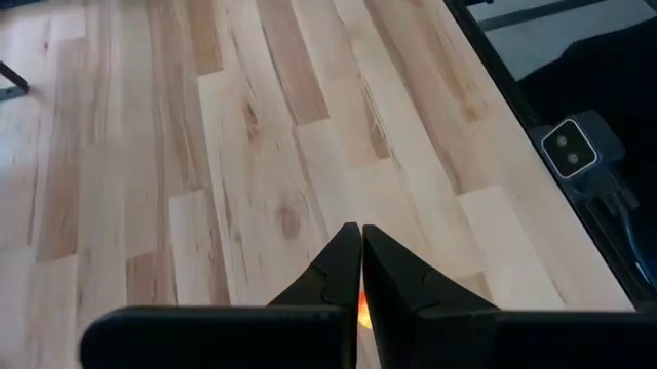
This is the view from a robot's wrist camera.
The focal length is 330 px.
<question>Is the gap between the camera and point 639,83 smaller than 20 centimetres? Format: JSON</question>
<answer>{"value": false}</answer>
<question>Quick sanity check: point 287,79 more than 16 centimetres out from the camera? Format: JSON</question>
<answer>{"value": true}</answer>
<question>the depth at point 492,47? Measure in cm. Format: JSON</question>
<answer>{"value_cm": 37.6}</answer>
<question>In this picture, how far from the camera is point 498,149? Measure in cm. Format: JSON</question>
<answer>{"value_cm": 32.5}</answer>
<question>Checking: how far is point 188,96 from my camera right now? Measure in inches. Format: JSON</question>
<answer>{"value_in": 14.6}</answer>
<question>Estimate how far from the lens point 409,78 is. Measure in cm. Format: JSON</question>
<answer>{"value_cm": 36.6}</answer>
